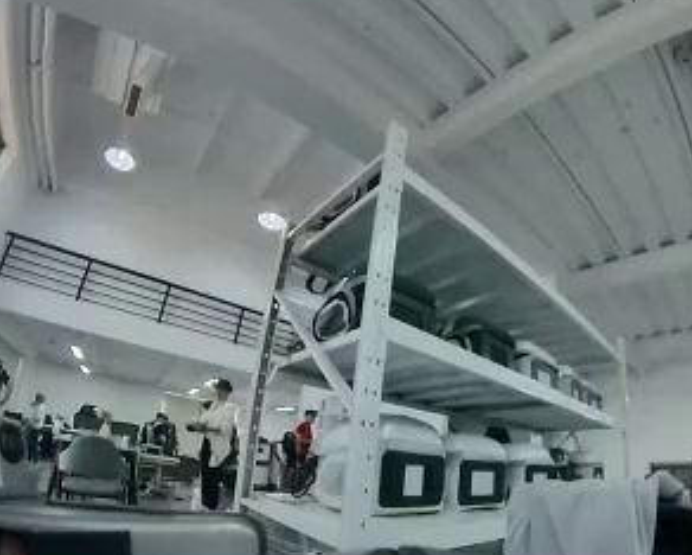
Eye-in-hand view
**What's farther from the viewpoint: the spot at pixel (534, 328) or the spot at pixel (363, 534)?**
The spot at pixel (534, 328)

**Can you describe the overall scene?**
This is a large, bright indoor space with a high, beamed ceiling and a balcony with a dark railing. A tall metal shelving unit holds rows of bulky white and dark items. People, chairs and tables can be seen in the background on the left.

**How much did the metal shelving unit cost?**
Can't tell from the photo

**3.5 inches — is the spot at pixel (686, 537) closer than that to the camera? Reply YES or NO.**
NO

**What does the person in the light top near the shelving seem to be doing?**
Standing, with hands held in front

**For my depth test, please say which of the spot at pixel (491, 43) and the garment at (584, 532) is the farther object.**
The spot at pixel (491, 43)

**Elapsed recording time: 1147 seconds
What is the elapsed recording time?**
1147 seconds

